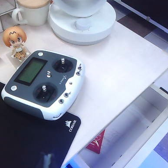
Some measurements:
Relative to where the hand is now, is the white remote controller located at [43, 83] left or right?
Left.
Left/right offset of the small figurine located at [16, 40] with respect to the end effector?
11.5 cm to the left.
